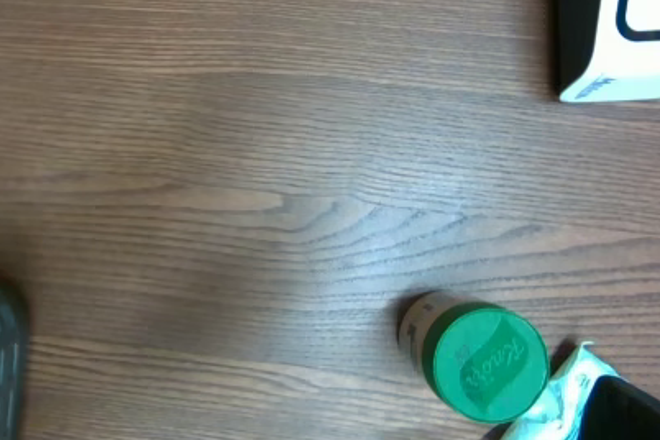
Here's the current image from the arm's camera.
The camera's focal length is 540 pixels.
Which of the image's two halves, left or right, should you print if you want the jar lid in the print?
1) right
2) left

1) right

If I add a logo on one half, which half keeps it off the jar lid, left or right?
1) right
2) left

2) left

